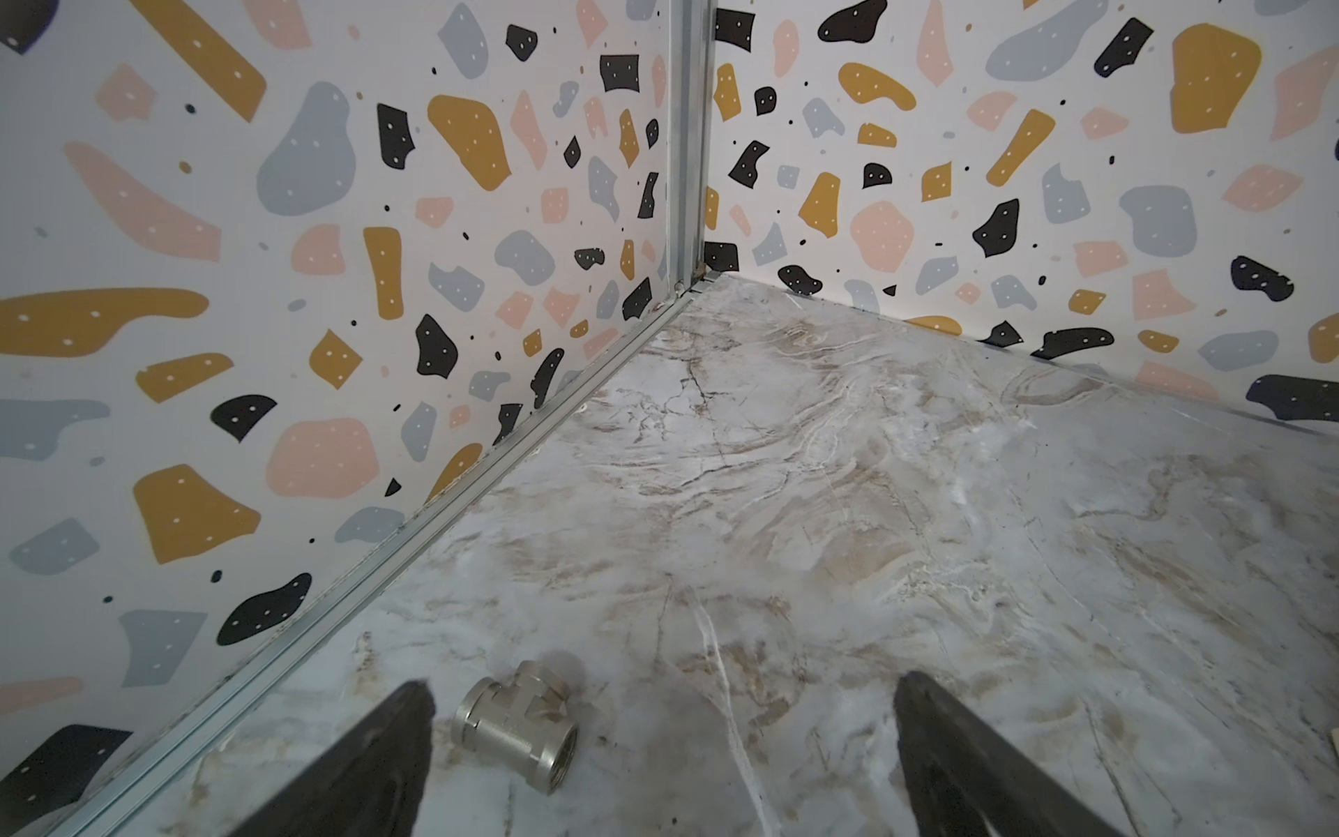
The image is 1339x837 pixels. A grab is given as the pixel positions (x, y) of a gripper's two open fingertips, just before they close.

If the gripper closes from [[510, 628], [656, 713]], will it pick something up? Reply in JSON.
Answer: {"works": false, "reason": "slips"}

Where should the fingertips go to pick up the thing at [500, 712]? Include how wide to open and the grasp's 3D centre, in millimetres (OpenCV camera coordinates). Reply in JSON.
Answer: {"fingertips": [[485, 803], [564, 660]], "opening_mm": 58, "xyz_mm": [-58, 116, 204]}

